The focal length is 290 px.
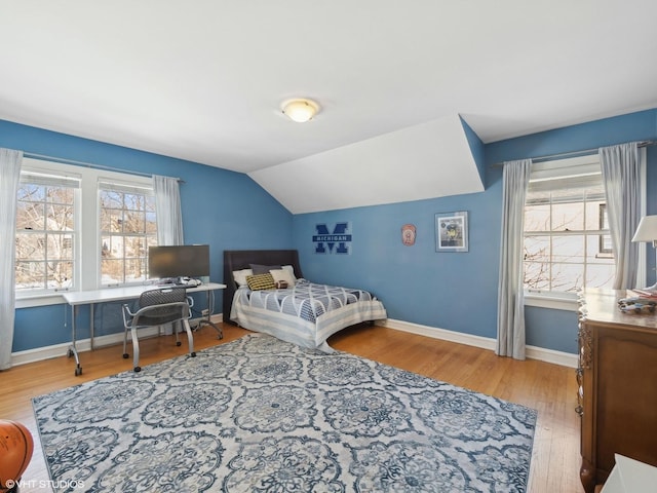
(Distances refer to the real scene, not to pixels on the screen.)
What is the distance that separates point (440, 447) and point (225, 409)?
60.4 inches

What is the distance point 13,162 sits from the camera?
2.90 meters

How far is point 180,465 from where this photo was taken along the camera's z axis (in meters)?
1.62

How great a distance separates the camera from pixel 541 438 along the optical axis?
1877 mm

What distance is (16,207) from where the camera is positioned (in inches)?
116

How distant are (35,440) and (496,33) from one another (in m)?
3.82

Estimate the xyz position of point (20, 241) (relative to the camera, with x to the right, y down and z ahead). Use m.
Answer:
(-3.34, -0.05, 3.10)

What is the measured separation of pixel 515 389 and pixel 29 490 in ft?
10.9

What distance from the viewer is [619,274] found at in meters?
2.61

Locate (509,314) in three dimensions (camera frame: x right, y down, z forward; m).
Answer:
(2.02, 0.76, 3.18)

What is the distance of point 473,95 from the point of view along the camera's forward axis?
2.42 meters

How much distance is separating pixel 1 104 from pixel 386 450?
421 cm

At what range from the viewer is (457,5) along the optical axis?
4.97ft

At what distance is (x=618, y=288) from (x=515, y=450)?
1922 mm

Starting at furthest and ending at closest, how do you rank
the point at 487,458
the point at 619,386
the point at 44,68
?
the point at 44,68 > the point at 487,458 > the point at 619,386

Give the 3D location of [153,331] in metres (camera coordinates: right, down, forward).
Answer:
(-2.41, 1.17, 3.94)

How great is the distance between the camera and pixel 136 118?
2844 mm

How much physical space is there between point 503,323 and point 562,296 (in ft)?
2.19

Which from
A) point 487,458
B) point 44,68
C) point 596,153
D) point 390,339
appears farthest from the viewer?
point 390,339

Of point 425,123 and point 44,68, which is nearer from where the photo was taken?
point 44,68

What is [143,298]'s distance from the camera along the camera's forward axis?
2.85m

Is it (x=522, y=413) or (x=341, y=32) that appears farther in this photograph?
(x=522, y=413)

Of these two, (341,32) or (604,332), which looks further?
(341,32)
